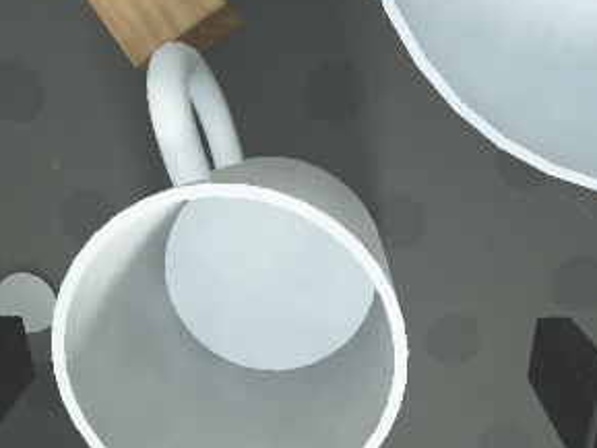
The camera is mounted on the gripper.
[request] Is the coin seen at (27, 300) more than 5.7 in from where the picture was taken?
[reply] yep
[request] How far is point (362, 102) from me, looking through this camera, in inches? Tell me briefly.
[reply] The z-distance from the camera to point (362, 102) is 7.8 in.
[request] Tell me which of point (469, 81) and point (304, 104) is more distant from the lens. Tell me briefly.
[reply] Comparing point (304, 104) and point (469, 81), the more distant object is point (304, 104).
